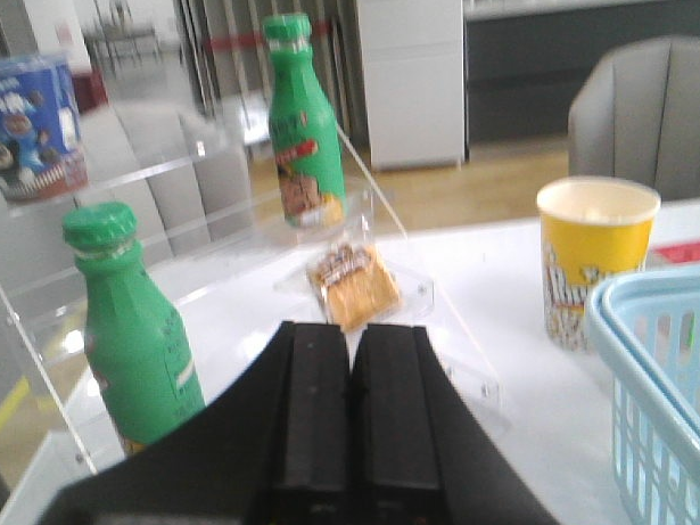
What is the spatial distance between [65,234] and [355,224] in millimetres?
282

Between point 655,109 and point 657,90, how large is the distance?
0.06 m

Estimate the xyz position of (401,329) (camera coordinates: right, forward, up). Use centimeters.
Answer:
(1.0, 11.0, -1.3)

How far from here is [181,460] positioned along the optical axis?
0.07 m

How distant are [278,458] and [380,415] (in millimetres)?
16

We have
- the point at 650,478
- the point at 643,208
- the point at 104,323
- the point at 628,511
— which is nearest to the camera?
the point at 104,323

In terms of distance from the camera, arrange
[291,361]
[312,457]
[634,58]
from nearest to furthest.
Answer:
[312,457], [291,361], [634,58]

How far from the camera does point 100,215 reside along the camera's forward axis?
13.78 inches

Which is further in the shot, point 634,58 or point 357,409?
point 634,58

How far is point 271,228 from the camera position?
505 millimetres

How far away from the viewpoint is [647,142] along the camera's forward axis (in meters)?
1.71

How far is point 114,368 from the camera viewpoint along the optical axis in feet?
1.23

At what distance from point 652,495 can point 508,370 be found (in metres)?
0.24

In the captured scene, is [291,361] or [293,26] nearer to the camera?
[291,361]

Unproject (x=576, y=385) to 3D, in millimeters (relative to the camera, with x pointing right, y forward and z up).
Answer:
(241, 603, -130)

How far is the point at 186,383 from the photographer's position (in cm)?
40.2

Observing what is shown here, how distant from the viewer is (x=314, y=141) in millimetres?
494

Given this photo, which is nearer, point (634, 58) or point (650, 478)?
point (650, 478)

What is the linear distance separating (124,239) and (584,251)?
43.7 centimetres

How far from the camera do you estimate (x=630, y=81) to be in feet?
5.45

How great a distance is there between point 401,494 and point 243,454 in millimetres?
20

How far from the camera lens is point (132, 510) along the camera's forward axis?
5.9cm

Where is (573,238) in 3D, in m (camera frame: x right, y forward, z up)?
(0.226, 0.566, 0.024)
